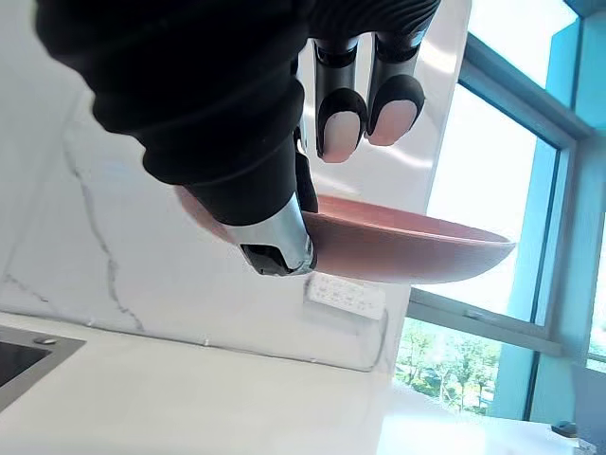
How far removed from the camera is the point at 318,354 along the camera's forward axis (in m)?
0.655

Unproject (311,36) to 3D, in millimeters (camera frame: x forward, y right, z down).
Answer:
(87, 5, -61)

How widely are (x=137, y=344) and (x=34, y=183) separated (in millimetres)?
318

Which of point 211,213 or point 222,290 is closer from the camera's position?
point 211,213

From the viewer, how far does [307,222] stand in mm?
109

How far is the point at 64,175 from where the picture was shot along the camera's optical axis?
1.608ft

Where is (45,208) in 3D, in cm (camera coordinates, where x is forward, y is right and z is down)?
(48.3, -41.9, -5.2)

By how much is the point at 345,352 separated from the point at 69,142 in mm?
688

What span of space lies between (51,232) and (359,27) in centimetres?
59.1

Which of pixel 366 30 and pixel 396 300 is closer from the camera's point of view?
pixel 366 30

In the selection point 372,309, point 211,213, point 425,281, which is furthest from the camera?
point 372,309

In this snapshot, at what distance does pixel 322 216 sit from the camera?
0.109m

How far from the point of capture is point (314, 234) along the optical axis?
0.111 meters

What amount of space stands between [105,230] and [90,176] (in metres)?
0.096

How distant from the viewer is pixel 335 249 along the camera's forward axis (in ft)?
0.373

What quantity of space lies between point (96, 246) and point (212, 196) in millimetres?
549

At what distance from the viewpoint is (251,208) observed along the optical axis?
7.4cm

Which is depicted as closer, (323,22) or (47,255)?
(323,22)

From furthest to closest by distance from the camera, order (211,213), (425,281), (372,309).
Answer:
1. (372,309)
2. (425,281)
3. (211,213)

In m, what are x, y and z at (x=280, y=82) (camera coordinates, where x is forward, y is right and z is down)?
(0.055, -0.003, -0.030)

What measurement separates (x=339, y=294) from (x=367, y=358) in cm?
18.6

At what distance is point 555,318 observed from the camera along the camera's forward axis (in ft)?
5.082

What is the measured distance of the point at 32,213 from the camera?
0.476 metres
